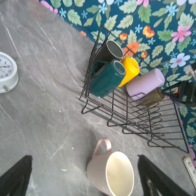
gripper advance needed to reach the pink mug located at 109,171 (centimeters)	12.0
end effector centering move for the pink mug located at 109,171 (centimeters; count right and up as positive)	+6.8, -20.6
